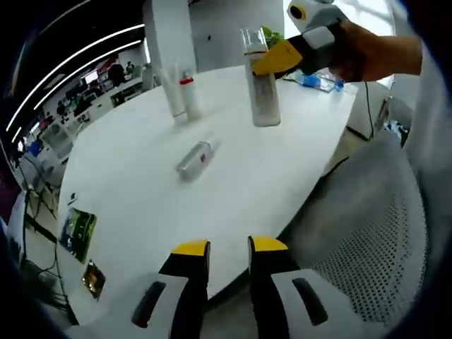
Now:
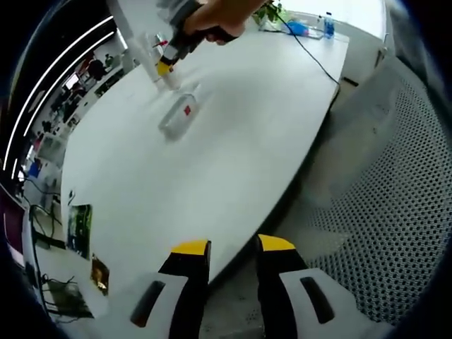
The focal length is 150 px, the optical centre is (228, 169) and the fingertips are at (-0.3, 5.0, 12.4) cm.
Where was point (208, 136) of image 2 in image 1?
[218, 186]
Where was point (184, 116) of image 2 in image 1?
[199, 162]
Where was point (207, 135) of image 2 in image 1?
[217, 185]
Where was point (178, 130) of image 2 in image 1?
[192, 174]
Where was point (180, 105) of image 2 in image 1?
[197, 152]
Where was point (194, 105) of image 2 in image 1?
[209, 153]
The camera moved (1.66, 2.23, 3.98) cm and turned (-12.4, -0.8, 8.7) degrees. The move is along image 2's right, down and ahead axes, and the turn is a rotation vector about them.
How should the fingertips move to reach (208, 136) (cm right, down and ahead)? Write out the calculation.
In image 1: (218, 186)
Lens distortion: small
Corrected for the turn = (218, 186) rotated by (12.4, 0.8, -8.7) degrees = (220, 155)
Disparity in y = 155 - 136 = 19 px
Pixels from centre = 155 - 169 = -14 px
Depth = (focal length × move down - pixels from centre × move ahead) / disparity = (150 × 2.23 - (-14) × 3.98) / 19 = (334.5 - (-55.72)) / 19 = 390.22 / 19 = 20.5 cm
Right of the camera = (x - centre x) × depth / focal length = (208 - 228) × 20.5 / 150 = -2.7 cm
Down from the camera = (y - centre y) × depth / focal length = (136 - 169) × 20.5 / 150 = -4.5 cm
Offset = (right, down, depth) - fingertips = (-2.7, -4.5, 20.5) - (-0.3, 5.0, 12.4) = (-2.4, -9.5, 8.1) cm
If I closed now, would that point be between the fingertips? no
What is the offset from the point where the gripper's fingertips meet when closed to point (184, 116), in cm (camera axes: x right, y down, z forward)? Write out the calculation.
In image 1: (199, 162)
Lens distortion: too large to triangulate
Depth by eye ≈ 23.1 cm
Right of the camera ≈ -7.4 cm
Down from the camera ≈ -8.9 cm
Offset = (right, down, depth) - fingertips = (-7.4, -8.9, 23.1) - (-0.3, 5.0, 12.4) = (-7.1, -13.9, 10.7) cm
If I closed now, would that point be between the fingertips? no
